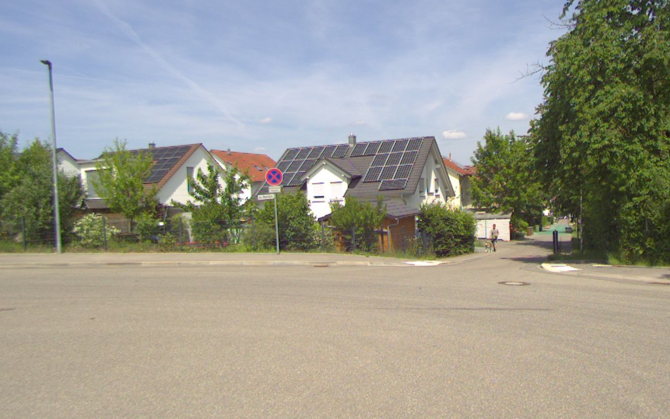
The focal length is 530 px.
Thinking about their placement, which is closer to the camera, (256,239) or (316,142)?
(256,239)

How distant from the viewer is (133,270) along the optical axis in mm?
14137

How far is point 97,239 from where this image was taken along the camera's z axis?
19010 mm

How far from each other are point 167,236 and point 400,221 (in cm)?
994

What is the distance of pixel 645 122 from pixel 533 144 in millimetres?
4939

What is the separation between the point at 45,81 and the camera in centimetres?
1783

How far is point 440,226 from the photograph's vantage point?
25.1 meters

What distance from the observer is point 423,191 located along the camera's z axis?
126ft

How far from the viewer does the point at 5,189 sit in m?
21.9

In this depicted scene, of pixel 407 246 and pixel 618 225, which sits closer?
pixel 618 225

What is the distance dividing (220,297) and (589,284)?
8.16 metres

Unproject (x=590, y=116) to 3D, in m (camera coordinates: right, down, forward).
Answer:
(8.46, -2.94, 17.23)

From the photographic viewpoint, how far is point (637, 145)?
55.8ft

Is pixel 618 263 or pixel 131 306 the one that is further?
pixel 618 263

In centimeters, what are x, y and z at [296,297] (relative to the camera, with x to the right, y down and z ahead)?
(-69, 155, 982)

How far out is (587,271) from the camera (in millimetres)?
14605

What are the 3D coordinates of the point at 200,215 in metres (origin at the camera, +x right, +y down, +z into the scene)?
(-4.85, 0.20, 19.66)

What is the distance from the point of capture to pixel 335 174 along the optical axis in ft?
120

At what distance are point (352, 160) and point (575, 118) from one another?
73.0ft

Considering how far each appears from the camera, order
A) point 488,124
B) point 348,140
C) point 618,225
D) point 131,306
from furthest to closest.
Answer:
point 488,124 > point 348,140 > point 618,225 > point 131,306

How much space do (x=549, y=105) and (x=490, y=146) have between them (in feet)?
121

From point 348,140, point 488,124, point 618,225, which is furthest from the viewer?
point 488,124

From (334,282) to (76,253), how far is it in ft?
31.2
